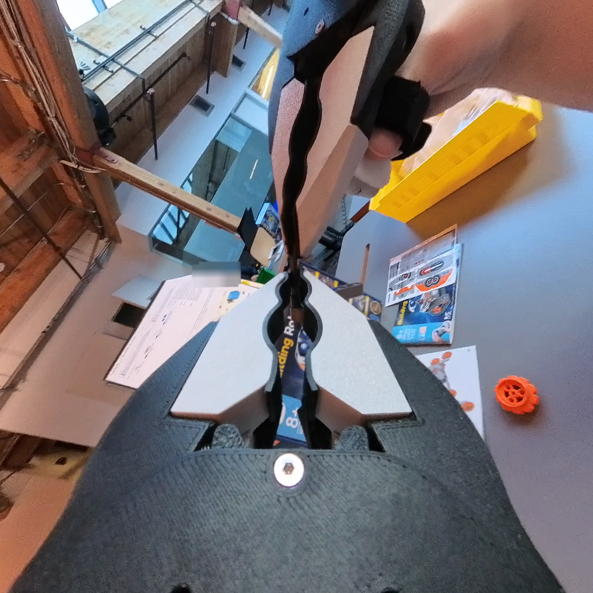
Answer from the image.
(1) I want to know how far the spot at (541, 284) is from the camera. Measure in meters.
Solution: around 0.306 m
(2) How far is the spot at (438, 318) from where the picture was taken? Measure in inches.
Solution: around 16.4 in
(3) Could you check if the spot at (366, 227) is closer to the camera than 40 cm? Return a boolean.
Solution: false
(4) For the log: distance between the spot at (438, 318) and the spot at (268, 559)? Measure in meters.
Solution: around 0.448 m
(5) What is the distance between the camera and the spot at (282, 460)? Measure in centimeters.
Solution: around 5.2 cm
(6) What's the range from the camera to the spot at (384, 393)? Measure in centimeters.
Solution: around 6.9 cm
